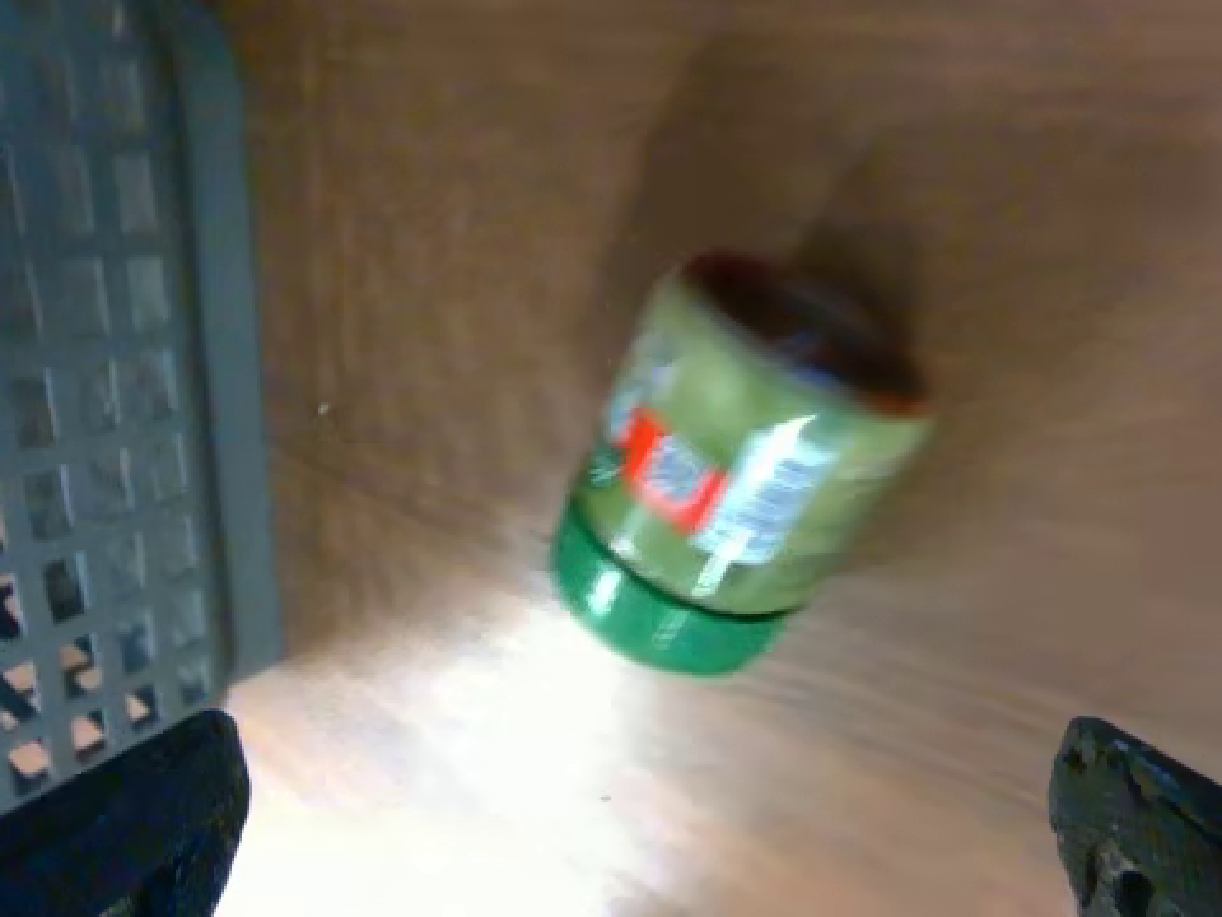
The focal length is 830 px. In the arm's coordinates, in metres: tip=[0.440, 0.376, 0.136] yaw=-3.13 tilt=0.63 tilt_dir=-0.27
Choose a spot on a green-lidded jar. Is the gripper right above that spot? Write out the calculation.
Green-lidded jar: at (767, 408)
Where the gripper would land: (976, 474)
Offset right in the picture ≈ -0.028 m
Offset up in the picture ≈ 0.024 m
Picture right, in the arm's axes = (cos(yaw), sin(yaw)) = (cos(-3.13), sin(-3.13)) = (-1.000, -0.012)
Picture up, in the arm's axes = (-sin(yaw), cos(yaw)) = (0.012, -1.000)
Move = offset right * picture right + offset up * picture up = -0.028 * (-1.000, -0.012) + 0.024 * (0.012, -1.000) = (0.028, -0.024) m
Goal = tip + move = (0.440, 0.376) + (0.028, -0.024) = (0.468, 0.352) m
Length of the move = sqrt(0.028^2 + (-0.024)^2) = 0.037 m
Lined up (within 0.02 m)? 0.037 >= 0.02, so no
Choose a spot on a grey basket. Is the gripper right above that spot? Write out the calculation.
Grey basket: at (59, 599)
Where the gripper would land: (976, 474)
Offset right in the picture ≈ -0.317 m
Offset up in the picture ≈ -0.081 m
Picture right, in the arm's axes = (cos(yaw), sin(yaw)) = (cos(-3.13), sin(-3.13)) = (-1.000, -0.012)
Picture up, in the arm's axes = (-sin(yaw), cos(yaw)) = (0.012, -1.000)
Move = offset right * picture right + offset up * picture up = -0.317 * (-1.000, -0.012) + (-0.081) * (0.012, -1.000) = (0.316, 0.085) m
Goal = tip + move = (0.440, 0.376) + (0.316, 0.085) = (0.756, 0.461) m
Length of the move = sqrt(0.316^2 + 0.085^2) = 0.327 m
Lined up (within 0.02 m)? 0.327 >= 0.02, so no
